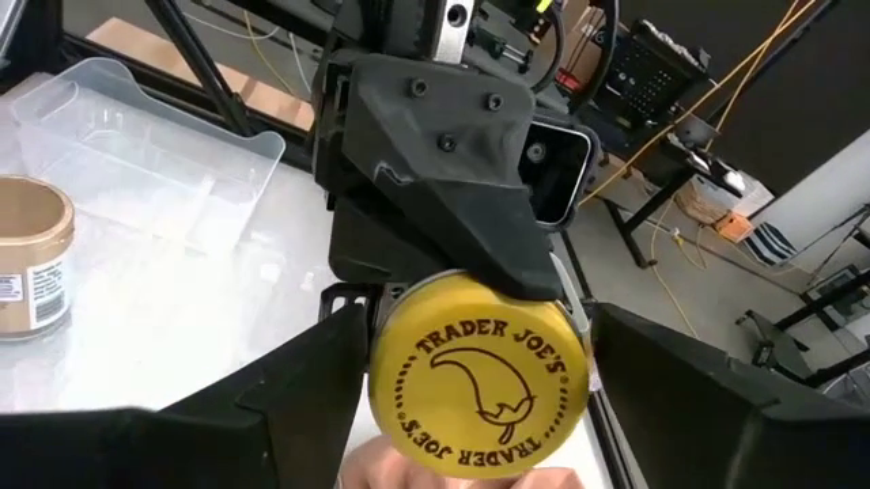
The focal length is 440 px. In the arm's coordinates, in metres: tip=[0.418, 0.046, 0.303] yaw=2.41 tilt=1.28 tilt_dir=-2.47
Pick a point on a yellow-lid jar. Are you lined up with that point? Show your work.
Yellow-lid jar: pixel (479, 376)
Going straight down, the gripper lands at: (487, 320)
Offset right in the picture ≈ -0.004 m
Offset up in the picture ≈ -0.018 m
Picture right, in the arm's axes = (cos(yaw), sin(yaw)) = (cos(2.41), sin(2.41)) = (-0.744, 0.668)
Picture up, in the arm's axes = (-sin(yaw), cos(yaw)) = (-0.668, -0.744)
Move = offset right × picture right + offset up × picture up = -0.004 × (-0.744, 0.668) + (-0.018) × (-0.668, -0.744) = (0.015, 0.011) m
New position = tip + move = (0.418, 0.046) + (0.015, 0.011) = (0.433, 0.057) m
Distance to move = √(0.015² + 0.011²) = 0.019 m
Lined up (within 0.02 m)? 0.019 < 0.02, so yes
